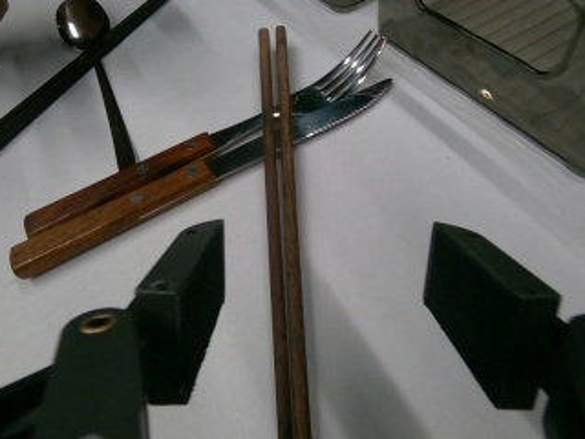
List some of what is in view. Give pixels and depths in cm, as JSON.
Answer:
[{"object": "spoon bowl", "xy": [81, 22], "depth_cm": 27.3}, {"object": "chopsticks", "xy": [282, 227], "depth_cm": 17.6}]

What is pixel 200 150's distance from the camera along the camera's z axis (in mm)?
197

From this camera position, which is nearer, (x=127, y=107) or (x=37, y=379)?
(x=37, y=379)

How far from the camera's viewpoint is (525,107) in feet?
0.57

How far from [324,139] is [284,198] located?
4.2 centimetres

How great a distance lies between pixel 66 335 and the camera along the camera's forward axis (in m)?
0.06

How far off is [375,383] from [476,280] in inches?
2.81

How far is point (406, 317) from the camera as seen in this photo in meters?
0.15

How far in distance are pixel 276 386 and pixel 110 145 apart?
165 millimetres

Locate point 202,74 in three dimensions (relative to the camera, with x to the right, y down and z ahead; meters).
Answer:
(-0.057, -0.092, 0.249)

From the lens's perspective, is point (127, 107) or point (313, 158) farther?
point (127, 107)

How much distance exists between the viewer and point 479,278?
0.08 m

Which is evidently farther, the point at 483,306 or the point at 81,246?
the point at 81,246

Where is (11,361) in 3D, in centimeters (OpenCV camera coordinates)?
(-11.5, 5.8, 16.0)

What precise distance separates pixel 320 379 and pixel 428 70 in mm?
171

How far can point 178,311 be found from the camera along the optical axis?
0.07m

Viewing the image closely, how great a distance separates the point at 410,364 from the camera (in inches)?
5.40

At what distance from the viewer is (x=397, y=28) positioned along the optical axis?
0.22m
